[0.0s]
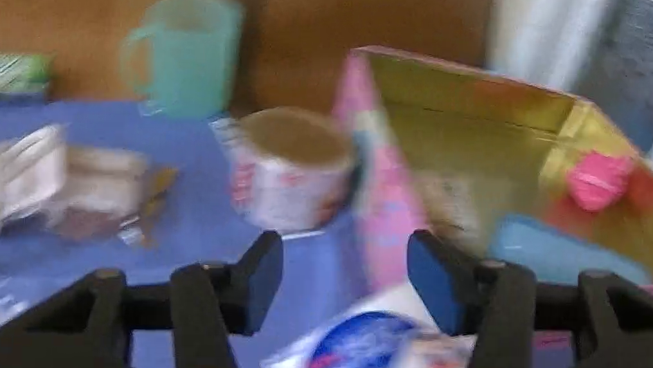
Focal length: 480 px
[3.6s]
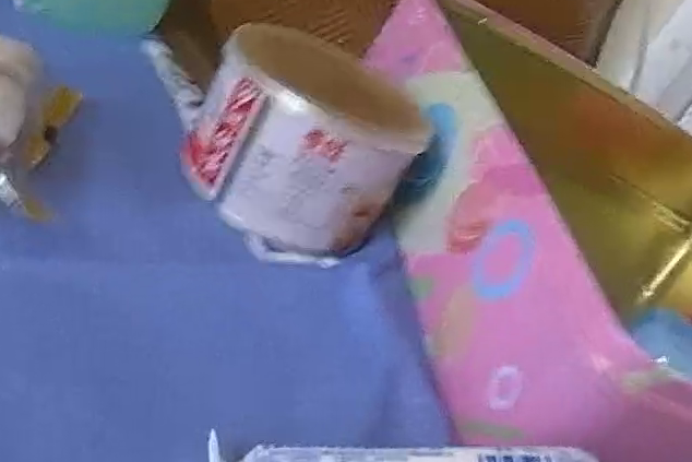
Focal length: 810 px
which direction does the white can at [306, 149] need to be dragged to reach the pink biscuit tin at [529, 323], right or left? Right.
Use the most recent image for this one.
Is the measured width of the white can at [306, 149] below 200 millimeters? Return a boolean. True
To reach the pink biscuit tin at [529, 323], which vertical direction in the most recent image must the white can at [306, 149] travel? Down.
